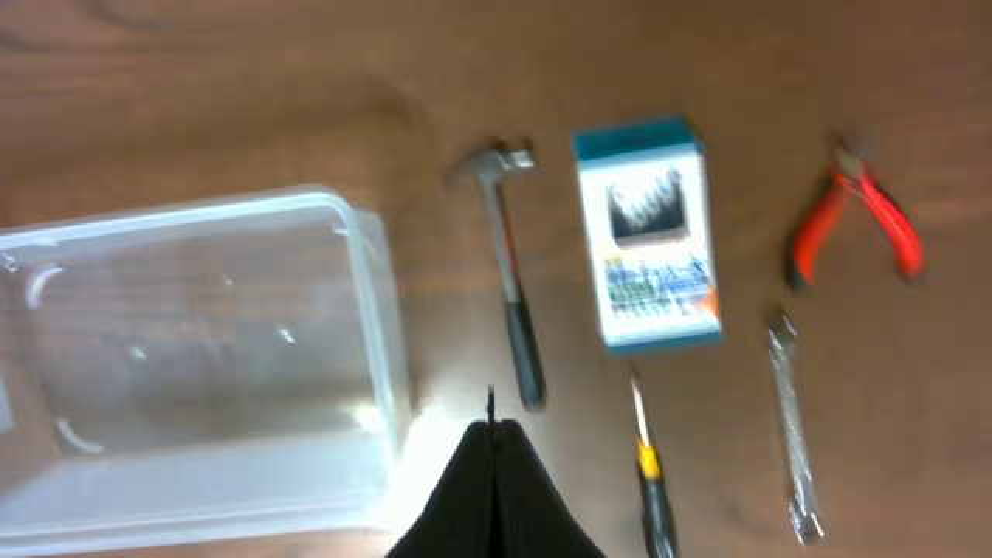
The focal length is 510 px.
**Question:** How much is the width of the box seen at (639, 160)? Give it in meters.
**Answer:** 0.08 meters

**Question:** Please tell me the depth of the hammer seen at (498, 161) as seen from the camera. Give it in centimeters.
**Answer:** 33 centimeters

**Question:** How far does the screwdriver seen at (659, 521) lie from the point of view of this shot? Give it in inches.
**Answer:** 14 inches

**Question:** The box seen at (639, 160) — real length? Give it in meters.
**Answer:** 0.15 meters

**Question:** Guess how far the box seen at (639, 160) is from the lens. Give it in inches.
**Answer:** 13 inches

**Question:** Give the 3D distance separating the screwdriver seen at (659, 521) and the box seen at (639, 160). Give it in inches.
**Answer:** 10 inches

